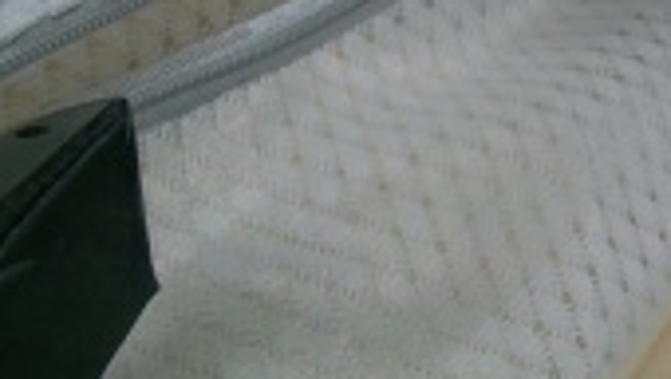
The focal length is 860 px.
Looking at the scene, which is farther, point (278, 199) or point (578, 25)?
point (578, 25)

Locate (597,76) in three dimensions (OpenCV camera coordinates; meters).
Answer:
(0.053, -0.023, 0.168)

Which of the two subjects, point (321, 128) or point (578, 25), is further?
point (578, 25)

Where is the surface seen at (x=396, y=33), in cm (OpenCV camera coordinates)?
(1.2, -3.0, 16.1)

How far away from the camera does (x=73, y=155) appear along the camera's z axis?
0.083 metres

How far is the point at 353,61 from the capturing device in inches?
6.20

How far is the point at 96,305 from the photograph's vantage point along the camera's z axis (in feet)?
0.285

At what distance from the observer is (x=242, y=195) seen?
14.3 cm

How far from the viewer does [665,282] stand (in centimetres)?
15.3

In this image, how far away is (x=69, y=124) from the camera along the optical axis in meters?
0.087

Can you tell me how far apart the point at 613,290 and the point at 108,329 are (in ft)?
0.306

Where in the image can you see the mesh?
(546,333)

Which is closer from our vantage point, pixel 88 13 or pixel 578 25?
pixel 88 13

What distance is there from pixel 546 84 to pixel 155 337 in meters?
0.084

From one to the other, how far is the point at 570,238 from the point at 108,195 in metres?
0.091

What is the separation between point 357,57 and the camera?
15.8cm

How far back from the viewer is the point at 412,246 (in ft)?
0.478

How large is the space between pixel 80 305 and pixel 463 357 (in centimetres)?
7.3
